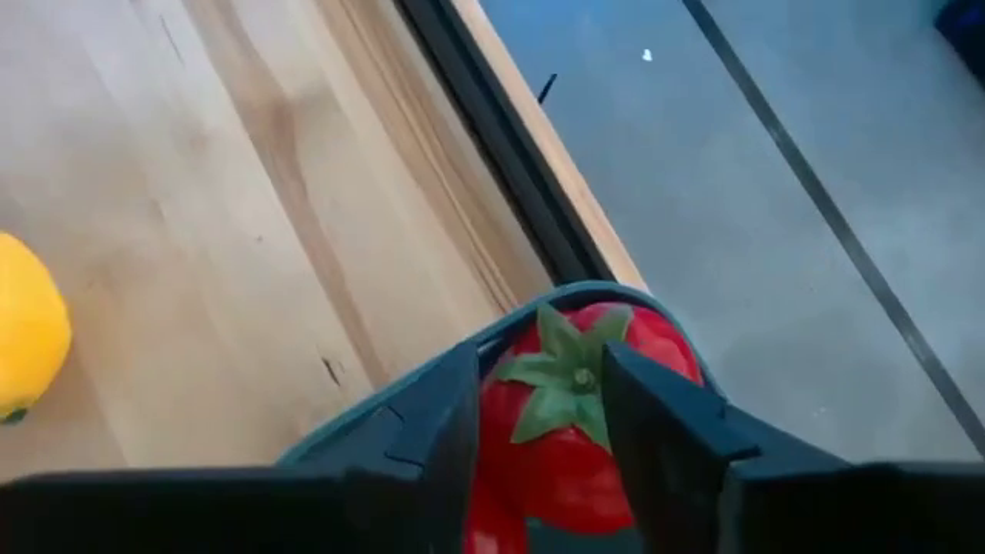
### the move, not forward, that aims the claw at the red tomato at (551, 474)?
Approximately 0.3 centimeters right and 3.7 centimeters down.

### What is the forward (approach-axis) distance from the jaw tips to the red tomato at (551, 474)?
0.6 centimeters from the fingertips.

### For alignment with the yellow lemon at (36, 330), what lateral step should the arm take?
15.7 centimeters left to line up with the yellow lemon at (36, 330).

